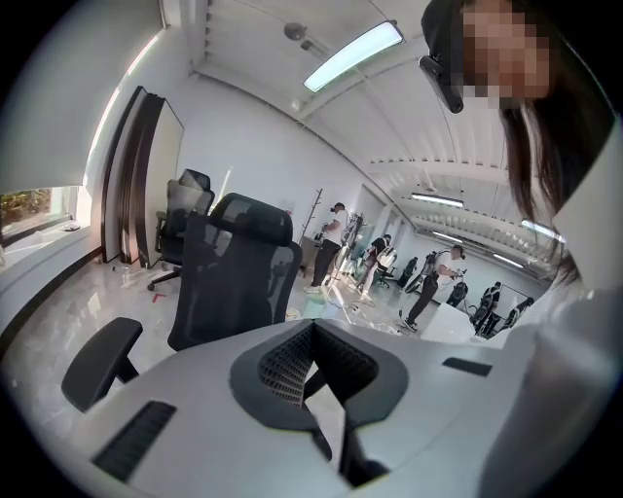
Input: Give me the depth of the backrest @ (234, 278). Round it.
Output: 0.5 m, roughly.
Input: What depth does the camera see the surface at (367, 173) at? Round it.
Output: Around 3.3 m.
Input: Find the depth of the surface at (201, 205). Round it.
Output: Depth: 1.3 m.
Input: If I drew a straight line from the backrest @ (234, 278) to the surface at (201, 205), how long would it be? Round it.
Output: Just about 1.4 m.
Input: Work out which of the surface at (318, 154) and the surface at (287, 119) is closer to the camera.
Output: That would be the surface at (287, 119).
Input: quick q: the surface at (405, 214) under 10 m from the cam? Answer yes or no.
Output: Yes
